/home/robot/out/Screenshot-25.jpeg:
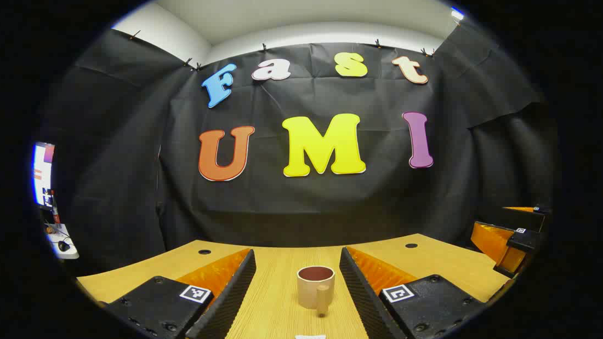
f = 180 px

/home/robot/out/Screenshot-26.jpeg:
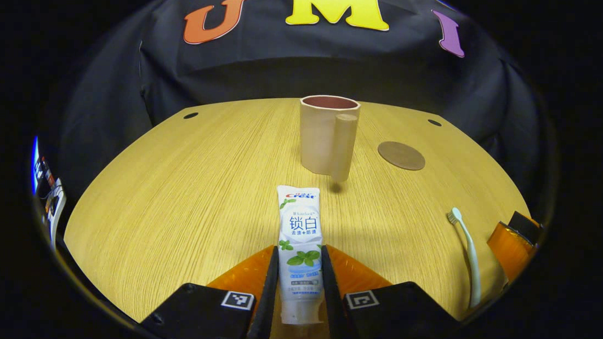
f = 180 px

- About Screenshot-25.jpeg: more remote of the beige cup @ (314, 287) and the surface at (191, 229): surface at (191, 229)
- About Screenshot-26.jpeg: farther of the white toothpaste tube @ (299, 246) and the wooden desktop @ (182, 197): wooden desktop
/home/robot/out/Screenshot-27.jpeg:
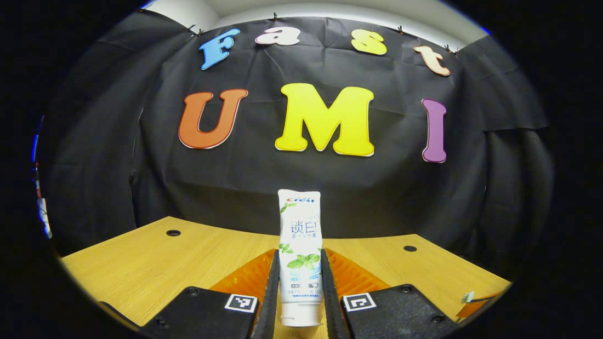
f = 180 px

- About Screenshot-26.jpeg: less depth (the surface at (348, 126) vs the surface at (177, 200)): surface at (348, 126)
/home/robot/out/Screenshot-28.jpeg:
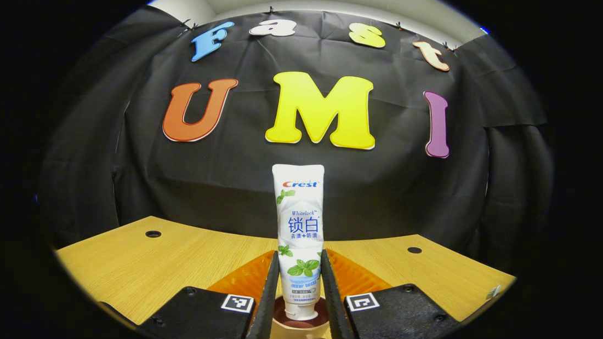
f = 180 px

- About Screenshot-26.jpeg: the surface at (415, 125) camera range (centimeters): 39.0
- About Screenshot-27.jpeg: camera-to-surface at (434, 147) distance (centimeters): 54.8
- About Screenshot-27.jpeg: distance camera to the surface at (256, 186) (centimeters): 56.1
